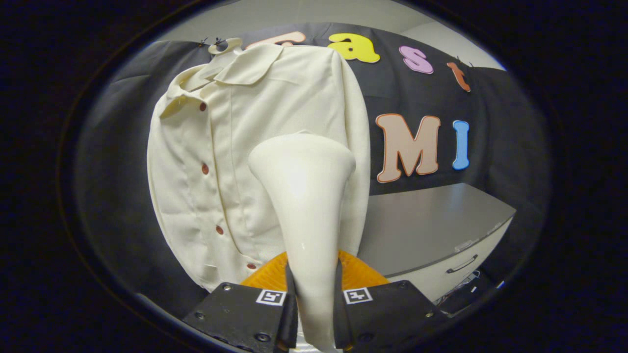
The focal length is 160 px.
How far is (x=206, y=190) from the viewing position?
0.585ft

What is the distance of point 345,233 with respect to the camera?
200 mm

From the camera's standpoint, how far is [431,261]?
0.175 metres

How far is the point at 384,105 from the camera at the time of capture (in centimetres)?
50.8

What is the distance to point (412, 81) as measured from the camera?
1.518 ft

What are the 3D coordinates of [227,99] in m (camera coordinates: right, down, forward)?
(-0.119, -0.121, 0.155)

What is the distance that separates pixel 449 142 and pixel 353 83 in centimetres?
68.7

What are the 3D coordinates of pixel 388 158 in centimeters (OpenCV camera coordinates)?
(27.5, -10.0, 57.2)

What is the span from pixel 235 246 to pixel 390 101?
697mm

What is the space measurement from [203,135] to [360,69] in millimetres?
620

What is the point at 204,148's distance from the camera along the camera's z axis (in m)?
0.166

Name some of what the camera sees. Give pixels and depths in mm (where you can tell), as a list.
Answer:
- pale hook (223, 46)
- cream button-up shirt (216, 161): 171 mm
- dark cloth wall (113, 161)
- drawer handle (463, 265)
- garment steamer (306, 206): 106 mm

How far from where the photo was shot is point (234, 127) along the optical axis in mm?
164

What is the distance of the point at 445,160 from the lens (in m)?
0.573

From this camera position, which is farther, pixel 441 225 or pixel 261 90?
pixel 441 225

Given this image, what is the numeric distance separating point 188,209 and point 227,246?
0.094m

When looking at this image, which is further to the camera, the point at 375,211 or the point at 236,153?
the point at 375,211

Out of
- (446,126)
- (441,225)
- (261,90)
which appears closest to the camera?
(261,90)
